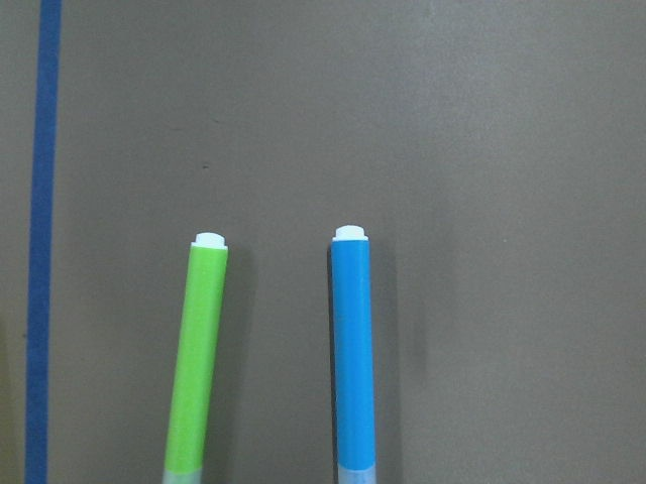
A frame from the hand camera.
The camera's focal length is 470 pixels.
Query: Please tell me the depth of the spot at x=132, y=322 as seen from the camera.
Result: 8.2 inches
Query: Tell me how far into the scene the spot at x=51, y=178 sits, measured from the camera.
Result: 8.4 inches
Query: Can you measure the spot at x=200, y=256 to the spot at x=132, y=322?
Result: 1.8 inches
Query: Camera-to-spot at x=200, y=256 range?
Result: 7.7 inches
Query: Find the distance between the spot at x=381, y=227 and the camera.
Result: 8.1 inches
Query: Distance of the spot at x=212, y=80 from the lens?
Result: 8.4 inches
Query: What's the depth to the spot at x=464, y=34?
Result: 8.3 inches
